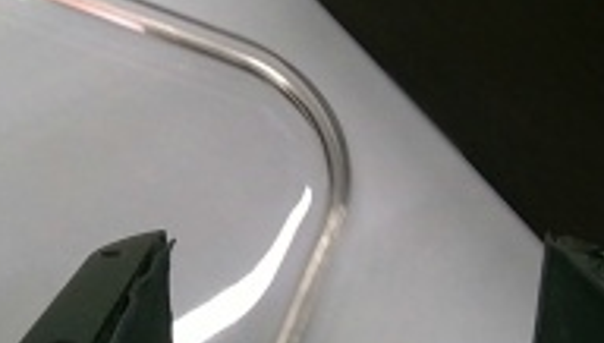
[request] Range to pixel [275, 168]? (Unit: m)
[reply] 0.165 meters
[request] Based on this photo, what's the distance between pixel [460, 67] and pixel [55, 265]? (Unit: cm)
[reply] 9.9 centimeters
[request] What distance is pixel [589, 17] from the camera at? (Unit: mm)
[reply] 120 millimeters
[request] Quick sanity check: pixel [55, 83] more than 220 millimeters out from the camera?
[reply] No
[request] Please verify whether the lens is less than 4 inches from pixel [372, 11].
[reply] No
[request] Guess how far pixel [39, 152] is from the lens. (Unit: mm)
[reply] 160 millimeters
